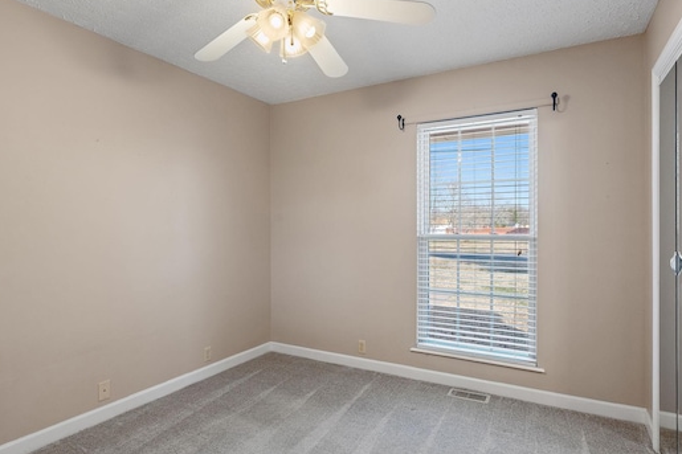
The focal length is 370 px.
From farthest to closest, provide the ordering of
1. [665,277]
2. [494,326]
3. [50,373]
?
[494,326], [50,373], [665,277]

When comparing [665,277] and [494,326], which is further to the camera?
[494,326]

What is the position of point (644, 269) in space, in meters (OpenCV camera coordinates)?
(2.03, 0.28, 2.38)

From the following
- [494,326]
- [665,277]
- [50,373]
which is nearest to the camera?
[665,277]

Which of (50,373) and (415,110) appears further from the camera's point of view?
(415,110)

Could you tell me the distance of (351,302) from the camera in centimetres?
355

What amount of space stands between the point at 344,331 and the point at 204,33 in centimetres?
270

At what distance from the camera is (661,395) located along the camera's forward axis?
201 cm

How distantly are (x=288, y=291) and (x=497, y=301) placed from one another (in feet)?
6.84

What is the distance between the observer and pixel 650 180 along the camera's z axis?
7.27 feet

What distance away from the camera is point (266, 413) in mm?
2652

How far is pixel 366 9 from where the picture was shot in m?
1.64

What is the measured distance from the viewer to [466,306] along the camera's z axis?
3014mm

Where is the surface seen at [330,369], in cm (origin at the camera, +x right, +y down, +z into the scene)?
(-9, 133, 345)

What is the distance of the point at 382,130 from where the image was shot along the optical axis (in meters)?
3.37

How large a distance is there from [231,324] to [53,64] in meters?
2.38

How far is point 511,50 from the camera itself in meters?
2.70

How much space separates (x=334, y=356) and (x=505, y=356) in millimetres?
1577

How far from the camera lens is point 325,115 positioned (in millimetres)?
3693

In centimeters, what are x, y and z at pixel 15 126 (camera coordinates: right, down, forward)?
(-186, -58, 224)

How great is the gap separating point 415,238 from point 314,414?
5.24 ft

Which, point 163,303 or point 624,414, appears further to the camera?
point 163,303

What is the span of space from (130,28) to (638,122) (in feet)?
11.3
